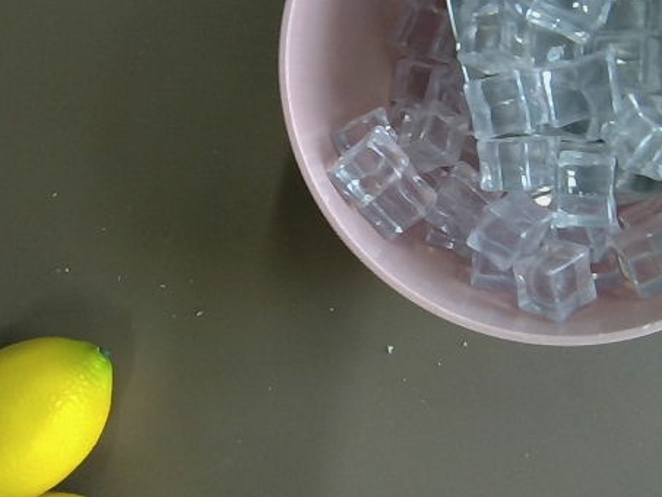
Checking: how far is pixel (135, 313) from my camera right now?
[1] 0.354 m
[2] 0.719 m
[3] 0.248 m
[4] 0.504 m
[1] 0.354 m
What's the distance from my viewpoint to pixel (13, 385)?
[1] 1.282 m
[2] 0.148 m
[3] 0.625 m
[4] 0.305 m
[4] 0.305 m
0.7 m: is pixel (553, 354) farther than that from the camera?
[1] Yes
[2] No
[2] No
